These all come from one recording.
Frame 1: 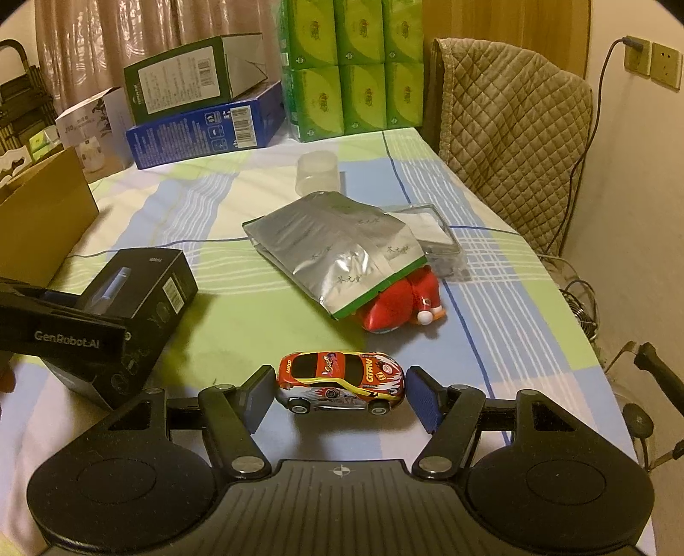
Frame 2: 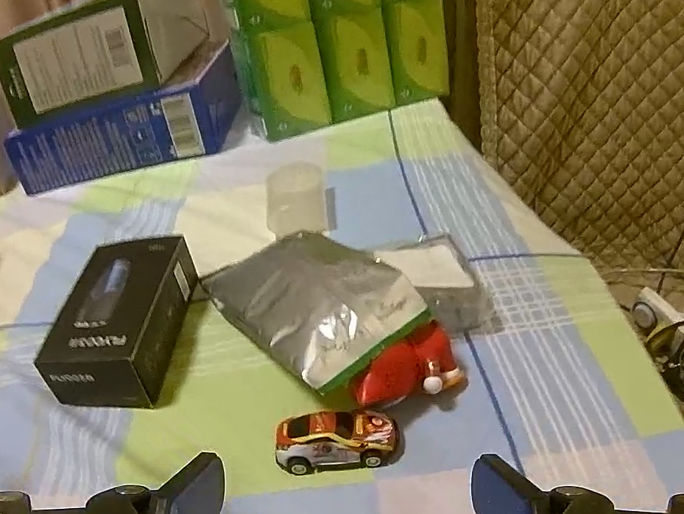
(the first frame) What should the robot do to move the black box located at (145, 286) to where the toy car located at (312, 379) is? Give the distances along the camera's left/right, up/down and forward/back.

5.0 in to the right, 1.6 in down, 2.6 in back

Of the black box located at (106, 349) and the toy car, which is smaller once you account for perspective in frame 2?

the toy car

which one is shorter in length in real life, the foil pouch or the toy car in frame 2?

the toy car

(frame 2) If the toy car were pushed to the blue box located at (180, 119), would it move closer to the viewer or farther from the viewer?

farther

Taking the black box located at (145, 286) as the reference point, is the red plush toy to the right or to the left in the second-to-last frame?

right

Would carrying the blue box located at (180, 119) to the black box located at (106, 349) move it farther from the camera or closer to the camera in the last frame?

closer

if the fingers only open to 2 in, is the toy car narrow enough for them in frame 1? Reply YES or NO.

YES

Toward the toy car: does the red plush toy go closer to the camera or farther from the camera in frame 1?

closer

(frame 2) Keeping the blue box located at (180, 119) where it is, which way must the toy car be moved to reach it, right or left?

left

